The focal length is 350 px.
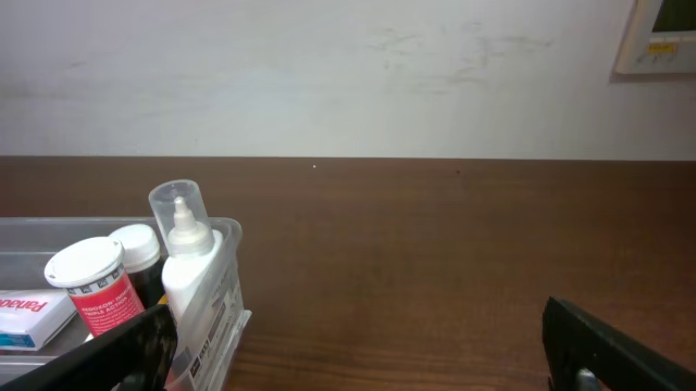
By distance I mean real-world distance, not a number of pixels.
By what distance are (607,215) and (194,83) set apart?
65.0 centimetres

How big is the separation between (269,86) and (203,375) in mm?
473

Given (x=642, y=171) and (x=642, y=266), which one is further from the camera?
(x=642, y=171)

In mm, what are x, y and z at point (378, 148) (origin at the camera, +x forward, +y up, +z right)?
(625, 81, 60)

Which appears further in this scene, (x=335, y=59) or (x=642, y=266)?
(x=335, y=59)

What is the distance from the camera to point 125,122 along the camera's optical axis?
64.6 cm

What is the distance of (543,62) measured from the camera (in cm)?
53.5

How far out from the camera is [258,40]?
1.836ft

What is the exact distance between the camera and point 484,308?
12.59 inches

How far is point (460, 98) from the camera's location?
1.877 feet

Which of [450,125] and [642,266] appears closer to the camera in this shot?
[642,266]

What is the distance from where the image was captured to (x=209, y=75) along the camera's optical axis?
0.592m

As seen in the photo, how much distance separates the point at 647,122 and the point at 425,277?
0.494 m

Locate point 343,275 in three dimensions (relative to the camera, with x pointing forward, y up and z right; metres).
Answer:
(0.365, -0.084, -0.002)

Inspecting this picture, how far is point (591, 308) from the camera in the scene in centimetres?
31.6

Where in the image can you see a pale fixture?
(658, 32)

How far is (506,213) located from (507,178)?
108 millimetres

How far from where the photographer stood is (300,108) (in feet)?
1.981
